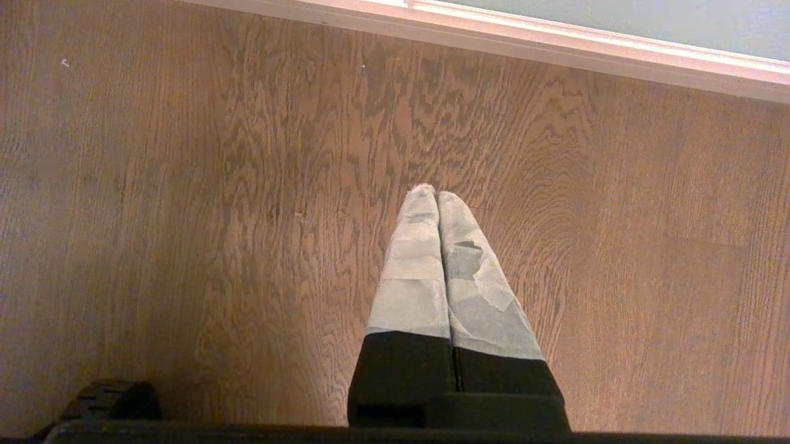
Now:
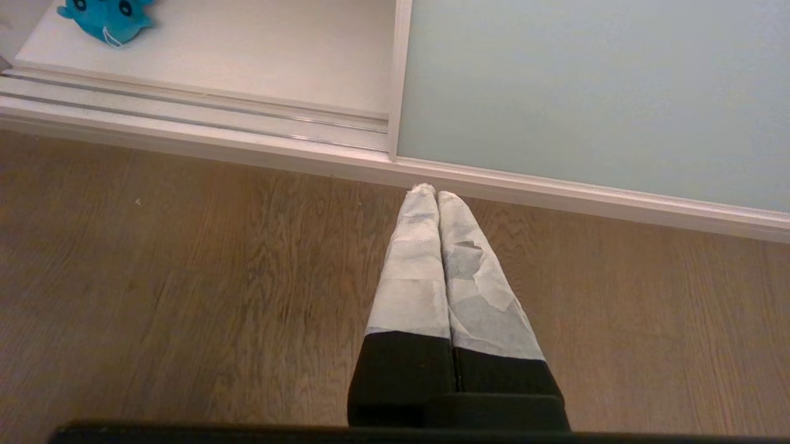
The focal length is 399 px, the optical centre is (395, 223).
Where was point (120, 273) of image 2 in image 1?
[69, 162]
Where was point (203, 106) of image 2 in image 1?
out of view
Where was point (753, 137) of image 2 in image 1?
out of view
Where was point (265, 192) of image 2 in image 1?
[234, 49]
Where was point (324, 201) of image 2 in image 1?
[315, 63]
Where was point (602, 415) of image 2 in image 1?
[633, 327]
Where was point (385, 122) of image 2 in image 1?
out of view
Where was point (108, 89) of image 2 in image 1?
out of view
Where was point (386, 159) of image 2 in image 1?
[400, 2]
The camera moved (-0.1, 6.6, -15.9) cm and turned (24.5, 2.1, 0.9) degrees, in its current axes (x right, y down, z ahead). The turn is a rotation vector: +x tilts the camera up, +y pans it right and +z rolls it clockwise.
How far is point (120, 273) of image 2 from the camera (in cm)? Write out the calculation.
In image 1: (69, 162)
Lens distortion: small
Corrected for the turn = (69, 162) rotated by (-24.5, -2.1, -0.9) degrees = (34, 343)
Disparity in x = 34 - 120 = -86 px
Pixels from centre = 34 - 395 = -361 px
Depth = (focal length * move right - pixels from centre * move ahead) / disparity = (399 * (-0.1) - (-361) * (-15.9)) / (-86) = (-39.9 - 5739.9) / (-86) = -5779.8 / (-86) = 67.2 cm
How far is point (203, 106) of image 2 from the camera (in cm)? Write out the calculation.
In image 1: out of view, so can't triangulate
Depth: about 71.5 cm
